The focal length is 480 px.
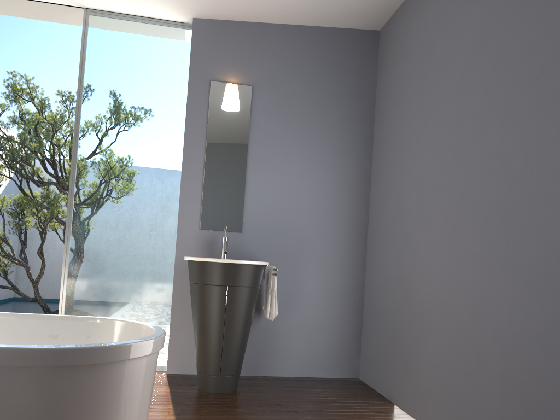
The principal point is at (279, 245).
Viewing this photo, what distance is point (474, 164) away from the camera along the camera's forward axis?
273 centimetres

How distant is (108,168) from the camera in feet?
13.3

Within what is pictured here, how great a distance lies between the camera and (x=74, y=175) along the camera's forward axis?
400 cm

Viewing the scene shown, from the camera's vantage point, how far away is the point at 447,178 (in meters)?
3.02

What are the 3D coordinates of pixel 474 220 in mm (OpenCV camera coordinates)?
(1084, -136, 2690)

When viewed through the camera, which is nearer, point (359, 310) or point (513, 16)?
point (513, 16)

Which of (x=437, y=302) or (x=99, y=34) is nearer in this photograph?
(x=437, y=302)

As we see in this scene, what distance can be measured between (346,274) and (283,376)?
105 cm

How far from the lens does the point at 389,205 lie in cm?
391

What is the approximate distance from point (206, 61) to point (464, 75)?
2.18 m

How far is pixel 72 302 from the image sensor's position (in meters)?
3.99

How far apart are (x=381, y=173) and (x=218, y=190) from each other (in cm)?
139

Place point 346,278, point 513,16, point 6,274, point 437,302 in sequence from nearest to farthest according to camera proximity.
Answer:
point 513,16, point 437,302, point 346,278, point 6,274

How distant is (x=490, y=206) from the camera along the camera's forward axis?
2555 millimetres

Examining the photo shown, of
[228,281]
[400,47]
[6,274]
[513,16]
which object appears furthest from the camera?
[6,274]

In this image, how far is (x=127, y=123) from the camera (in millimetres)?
4101

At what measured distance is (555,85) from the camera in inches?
84.5

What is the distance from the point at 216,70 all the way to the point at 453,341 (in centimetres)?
289

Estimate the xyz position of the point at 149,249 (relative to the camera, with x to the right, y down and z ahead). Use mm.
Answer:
(-1107, 34, 4107)

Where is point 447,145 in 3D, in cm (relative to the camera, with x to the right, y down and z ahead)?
(106, -63, 305)

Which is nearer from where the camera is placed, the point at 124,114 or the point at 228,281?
the point at 228,281

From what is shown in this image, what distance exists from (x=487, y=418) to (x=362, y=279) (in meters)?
1.97

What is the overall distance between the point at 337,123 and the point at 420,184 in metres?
1.24
